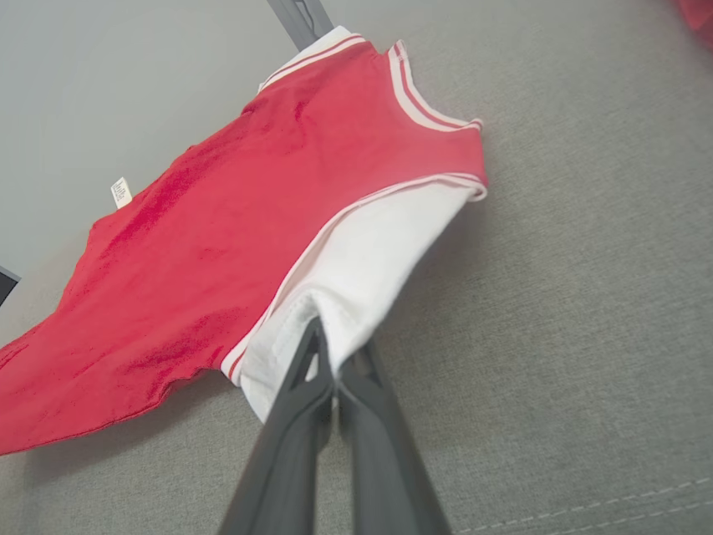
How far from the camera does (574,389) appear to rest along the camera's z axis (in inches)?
6.53

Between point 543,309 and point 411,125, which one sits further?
point 411,125

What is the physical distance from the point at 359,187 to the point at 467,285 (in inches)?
3.83

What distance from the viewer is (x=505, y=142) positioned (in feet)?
0.802

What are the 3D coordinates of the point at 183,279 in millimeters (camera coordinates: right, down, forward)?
(-131, 9, 304)

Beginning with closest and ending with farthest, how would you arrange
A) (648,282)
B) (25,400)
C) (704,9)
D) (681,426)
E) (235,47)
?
(681,426) → (648,282) → (704,9) → (25,400) → (235,47)

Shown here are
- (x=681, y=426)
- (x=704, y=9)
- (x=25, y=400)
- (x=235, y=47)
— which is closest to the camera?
(x=681, y=426)

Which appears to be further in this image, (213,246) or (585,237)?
(213,246)

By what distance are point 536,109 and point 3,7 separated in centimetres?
83.3

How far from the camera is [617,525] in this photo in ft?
0.452

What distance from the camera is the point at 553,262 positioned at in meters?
0.196

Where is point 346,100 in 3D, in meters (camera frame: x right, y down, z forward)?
(-0.009, -0.136, 0.344)

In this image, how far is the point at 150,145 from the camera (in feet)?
2.681

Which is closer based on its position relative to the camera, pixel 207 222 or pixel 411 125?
pixel 411 125

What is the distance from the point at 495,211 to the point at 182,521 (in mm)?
242

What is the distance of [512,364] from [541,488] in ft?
0.163

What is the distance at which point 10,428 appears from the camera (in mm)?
249

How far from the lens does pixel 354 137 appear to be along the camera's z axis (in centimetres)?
30.8

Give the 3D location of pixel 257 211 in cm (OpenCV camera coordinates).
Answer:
(-7.5, -4.2, 31.0)

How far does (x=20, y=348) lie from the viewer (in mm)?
321

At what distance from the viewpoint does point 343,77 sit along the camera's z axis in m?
0.366

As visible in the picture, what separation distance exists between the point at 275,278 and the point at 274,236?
43 mm

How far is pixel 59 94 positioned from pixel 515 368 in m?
0.897
